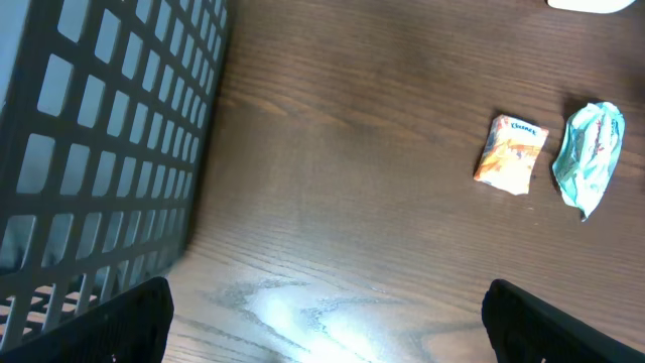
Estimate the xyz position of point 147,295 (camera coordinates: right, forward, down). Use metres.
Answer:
(-0.048, 0.088, 0.031)

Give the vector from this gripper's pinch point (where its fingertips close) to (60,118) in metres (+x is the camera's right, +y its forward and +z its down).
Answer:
(-0.120, 0.053, -0.063)

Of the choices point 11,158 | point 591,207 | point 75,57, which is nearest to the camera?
point 11,158

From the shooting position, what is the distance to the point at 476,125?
1.226 feet

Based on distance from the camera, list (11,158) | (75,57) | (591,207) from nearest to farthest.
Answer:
(11,158)
(75,57)
(591,207)

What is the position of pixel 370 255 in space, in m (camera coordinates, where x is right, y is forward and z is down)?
(0.051, 0.368, 0.082)

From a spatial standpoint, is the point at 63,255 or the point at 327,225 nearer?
the point at 63,255

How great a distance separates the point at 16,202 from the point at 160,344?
9.6 cm

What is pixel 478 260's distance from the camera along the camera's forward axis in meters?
0.36

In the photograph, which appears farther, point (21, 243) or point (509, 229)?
point (509, 229)

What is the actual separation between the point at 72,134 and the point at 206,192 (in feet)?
0.74

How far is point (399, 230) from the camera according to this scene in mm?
368

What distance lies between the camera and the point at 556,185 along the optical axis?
36.5 centimetres

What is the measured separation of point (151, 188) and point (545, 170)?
0.40 meters

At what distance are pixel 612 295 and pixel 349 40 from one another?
0.41 meters

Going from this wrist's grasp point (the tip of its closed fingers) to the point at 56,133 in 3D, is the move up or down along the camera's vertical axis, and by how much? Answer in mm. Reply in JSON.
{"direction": "up", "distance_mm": 56}

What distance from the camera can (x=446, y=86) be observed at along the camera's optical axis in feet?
1.24

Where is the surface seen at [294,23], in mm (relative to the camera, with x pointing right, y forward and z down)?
(-36, 392, -190)

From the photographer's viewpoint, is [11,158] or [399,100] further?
[399,100]

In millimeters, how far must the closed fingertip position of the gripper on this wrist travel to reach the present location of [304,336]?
303

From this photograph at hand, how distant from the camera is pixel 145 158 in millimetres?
231

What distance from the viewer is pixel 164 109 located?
247mm

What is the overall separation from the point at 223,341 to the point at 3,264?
27.5 centimetres

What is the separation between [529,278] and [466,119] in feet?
0.62

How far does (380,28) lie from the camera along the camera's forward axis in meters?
0.39

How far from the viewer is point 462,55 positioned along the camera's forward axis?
14.98 inches

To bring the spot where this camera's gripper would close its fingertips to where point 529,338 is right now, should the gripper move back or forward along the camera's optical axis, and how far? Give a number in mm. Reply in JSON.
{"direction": "back", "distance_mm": 19}
